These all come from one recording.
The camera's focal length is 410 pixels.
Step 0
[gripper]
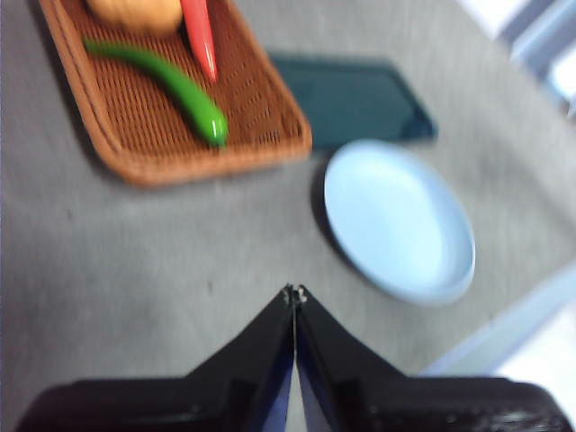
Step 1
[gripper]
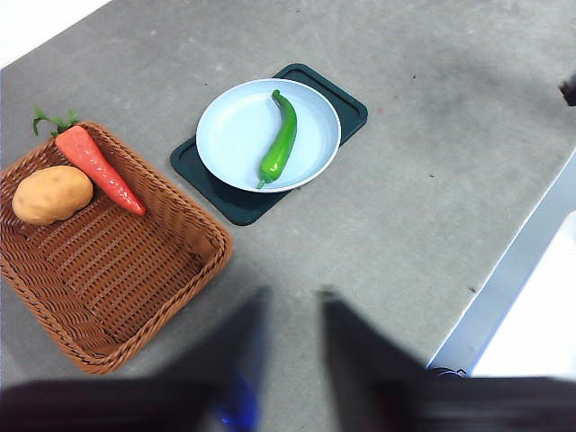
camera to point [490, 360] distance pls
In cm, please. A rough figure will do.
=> 45cm.
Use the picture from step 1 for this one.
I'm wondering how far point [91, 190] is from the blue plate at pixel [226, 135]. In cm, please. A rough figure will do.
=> 19cm.
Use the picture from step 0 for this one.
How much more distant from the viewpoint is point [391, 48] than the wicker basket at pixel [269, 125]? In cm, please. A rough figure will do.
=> 28cm.
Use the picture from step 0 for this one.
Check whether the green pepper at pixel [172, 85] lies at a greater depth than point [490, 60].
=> No.
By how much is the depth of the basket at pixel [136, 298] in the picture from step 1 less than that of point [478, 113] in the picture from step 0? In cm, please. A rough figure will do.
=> 23cm.
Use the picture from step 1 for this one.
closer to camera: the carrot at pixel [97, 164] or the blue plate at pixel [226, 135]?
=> The carrot.
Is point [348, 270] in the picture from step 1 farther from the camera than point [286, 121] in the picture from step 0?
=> Yes.
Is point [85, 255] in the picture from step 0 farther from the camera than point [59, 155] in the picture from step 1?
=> No.
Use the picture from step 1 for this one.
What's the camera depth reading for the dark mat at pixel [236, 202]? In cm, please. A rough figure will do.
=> 54cm.
